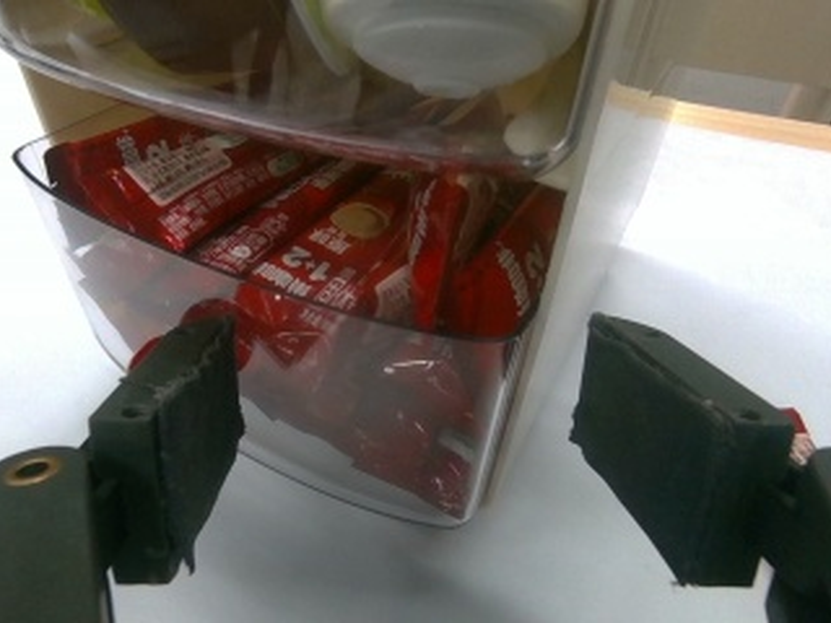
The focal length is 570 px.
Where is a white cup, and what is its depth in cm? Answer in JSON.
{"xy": [445, 32], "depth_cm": 6.8}
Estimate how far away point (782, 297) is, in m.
0.211
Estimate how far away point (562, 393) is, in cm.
17.8
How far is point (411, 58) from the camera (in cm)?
7.4
